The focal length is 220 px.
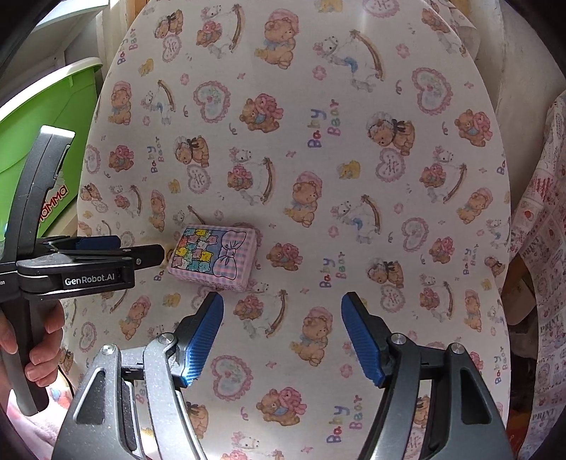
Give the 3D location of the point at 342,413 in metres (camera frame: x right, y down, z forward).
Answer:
(0.041, 0.122, 0.110)

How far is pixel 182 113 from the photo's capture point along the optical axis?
0.495 ft

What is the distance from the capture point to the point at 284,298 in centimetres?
17.7

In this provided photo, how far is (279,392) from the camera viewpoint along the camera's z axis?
12.5 centimetres

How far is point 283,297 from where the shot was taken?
178 millimetres

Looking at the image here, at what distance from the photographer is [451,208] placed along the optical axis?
6.17 inches

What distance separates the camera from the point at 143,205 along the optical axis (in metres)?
0.220

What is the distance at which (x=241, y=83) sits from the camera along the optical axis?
0.422 ft

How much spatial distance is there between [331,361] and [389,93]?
197mm

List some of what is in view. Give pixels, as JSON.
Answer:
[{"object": "green plastic bin", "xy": [42, 117]}, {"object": "pink patterned cloth", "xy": [545, 283]}]

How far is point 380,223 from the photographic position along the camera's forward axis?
0.181 m

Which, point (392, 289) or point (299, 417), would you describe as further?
point (392, 289)

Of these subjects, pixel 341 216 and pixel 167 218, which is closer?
pixel 341 216

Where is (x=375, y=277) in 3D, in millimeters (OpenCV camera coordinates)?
(87, 37, 188)

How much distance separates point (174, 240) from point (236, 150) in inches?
4.97

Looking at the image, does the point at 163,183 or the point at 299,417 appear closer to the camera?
the point at 299,417

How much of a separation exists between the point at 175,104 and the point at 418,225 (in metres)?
0.248

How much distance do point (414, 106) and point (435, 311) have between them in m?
0.174
